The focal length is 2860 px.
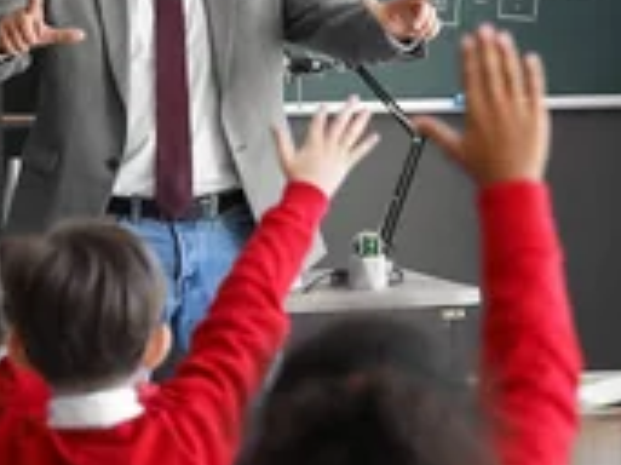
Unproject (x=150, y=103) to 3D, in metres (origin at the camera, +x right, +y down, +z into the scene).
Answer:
(-0.27, -0.22, 4.90)

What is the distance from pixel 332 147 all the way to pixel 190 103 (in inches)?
77.1

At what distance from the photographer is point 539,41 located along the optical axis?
8089mm

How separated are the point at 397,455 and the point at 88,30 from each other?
3.13 metres

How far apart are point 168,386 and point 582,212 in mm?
5228

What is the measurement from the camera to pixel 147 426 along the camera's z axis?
10.4 feet

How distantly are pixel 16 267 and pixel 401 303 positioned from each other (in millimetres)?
3327

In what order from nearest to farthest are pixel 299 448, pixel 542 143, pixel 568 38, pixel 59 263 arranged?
pixel 299 448
pixel 542 143
pixel 59 263
pixel 568 38

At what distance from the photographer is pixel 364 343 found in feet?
6.55

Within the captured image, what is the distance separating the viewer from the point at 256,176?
192 inches

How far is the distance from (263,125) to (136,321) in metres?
1.83

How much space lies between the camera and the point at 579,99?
26.7ft

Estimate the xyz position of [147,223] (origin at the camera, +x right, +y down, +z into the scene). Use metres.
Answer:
(-0.27, -0.02, 4.86)

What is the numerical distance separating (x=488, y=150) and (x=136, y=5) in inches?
110

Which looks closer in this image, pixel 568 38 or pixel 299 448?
pixel 299 448

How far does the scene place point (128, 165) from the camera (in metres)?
4.89

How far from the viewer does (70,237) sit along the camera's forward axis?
10.4ft

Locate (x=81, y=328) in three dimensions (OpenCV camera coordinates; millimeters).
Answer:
(-246, 104, 3115)

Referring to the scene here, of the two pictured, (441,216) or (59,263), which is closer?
(59,263)

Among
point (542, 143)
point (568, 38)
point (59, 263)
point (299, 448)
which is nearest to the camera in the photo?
point (299, 448)

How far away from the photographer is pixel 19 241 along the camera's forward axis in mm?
3371

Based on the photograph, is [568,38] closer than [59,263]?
No

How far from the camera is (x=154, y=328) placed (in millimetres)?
3216
